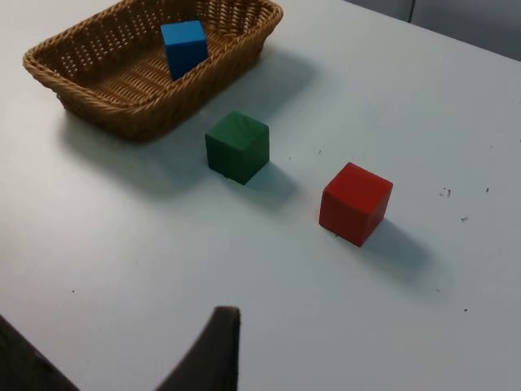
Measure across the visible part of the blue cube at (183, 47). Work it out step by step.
Physical size ≈ 5.2 cm
Endpoints: (165, 52), (206, 43)
Size in pixels = √((206 - 165)² + (52 - 43)²) = 42 px
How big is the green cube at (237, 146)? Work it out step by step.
Physical size ≈ 6.9 cm
Endpoints: (224, 176), (250, 117)
Size in pixels = √((250 - 224)² + (176 - 117)²) = 64 px
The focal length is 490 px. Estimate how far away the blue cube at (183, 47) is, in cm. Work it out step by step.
Distance from the camera = focal length · physical size / size in pixels = 490 · 5.2 / 42 = 60.7 cm
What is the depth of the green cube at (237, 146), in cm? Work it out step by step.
Distance from the camera = focal length · physical size / size in pixels = 490 · 6.9 / 64 = 52.8 cm
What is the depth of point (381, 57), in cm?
70.1
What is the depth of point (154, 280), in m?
0.458
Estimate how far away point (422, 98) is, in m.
0.639
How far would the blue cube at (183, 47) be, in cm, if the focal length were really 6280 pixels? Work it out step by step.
Distance from the camera = focal length · physical size / size in pixels = 6280 · 5.2 / 42 = 777.5 cm
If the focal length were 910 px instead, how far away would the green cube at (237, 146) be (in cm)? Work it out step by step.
Distance from the camera = focal length · physical size / size in pixels = 910 · 6.9 / 64 = 98.1 cm
